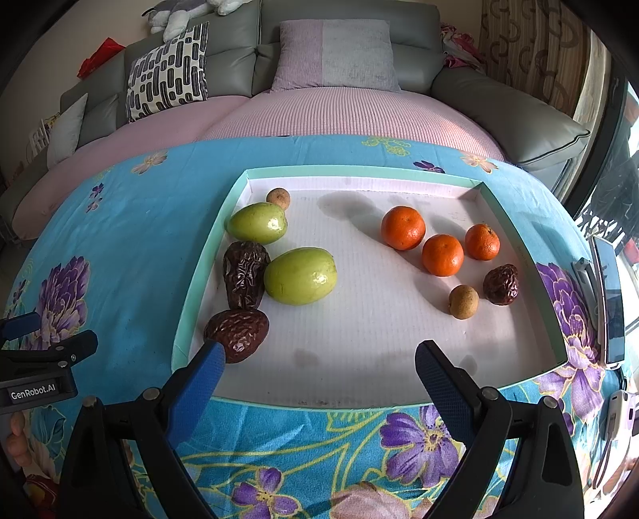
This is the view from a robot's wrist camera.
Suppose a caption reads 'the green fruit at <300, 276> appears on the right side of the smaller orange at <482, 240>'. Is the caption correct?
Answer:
No
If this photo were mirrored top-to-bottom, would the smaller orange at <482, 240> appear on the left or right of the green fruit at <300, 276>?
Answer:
Right
